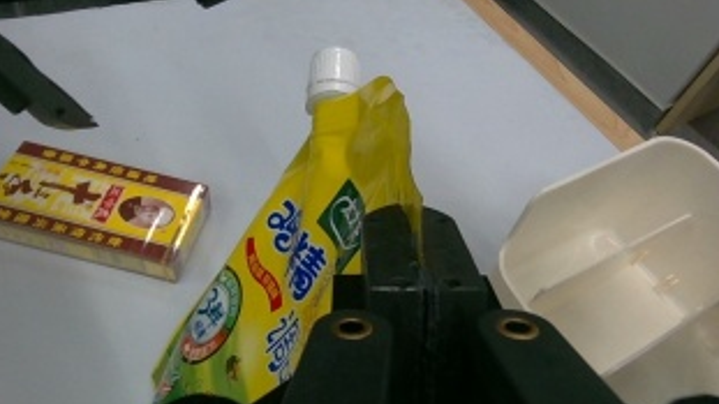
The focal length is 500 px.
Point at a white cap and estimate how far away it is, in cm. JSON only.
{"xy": [334, 68], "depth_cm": 18.2}
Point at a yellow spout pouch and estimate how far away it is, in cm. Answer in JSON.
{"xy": [230, 358], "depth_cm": 18.3}
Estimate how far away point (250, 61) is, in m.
0.42
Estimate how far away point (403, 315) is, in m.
0.08
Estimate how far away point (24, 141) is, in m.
0.31
